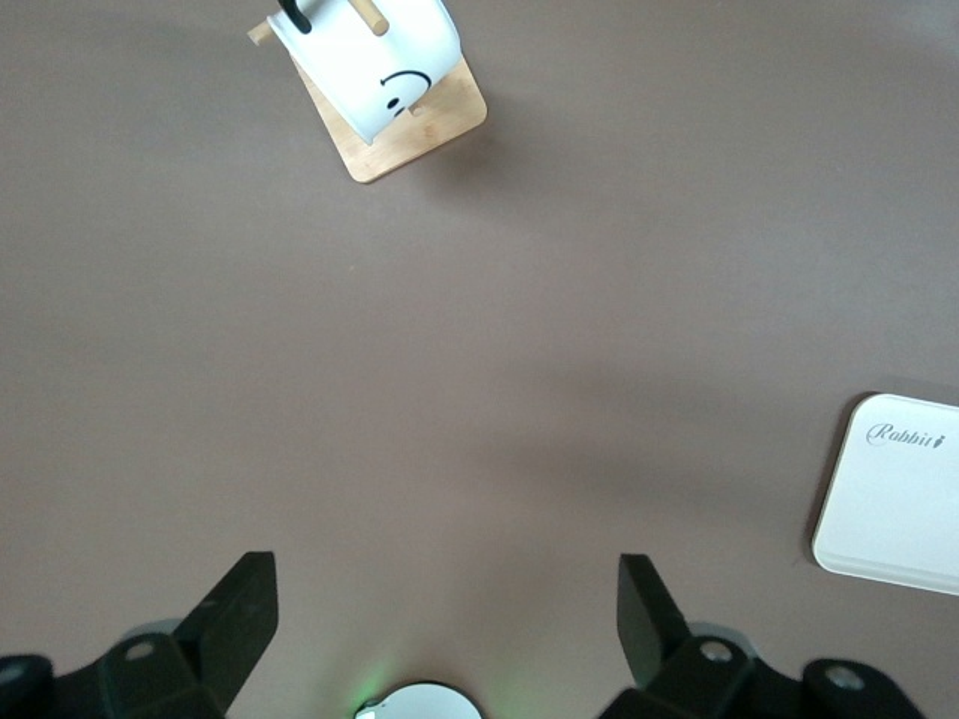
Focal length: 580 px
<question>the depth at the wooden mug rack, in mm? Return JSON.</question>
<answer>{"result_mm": 608}</answer>
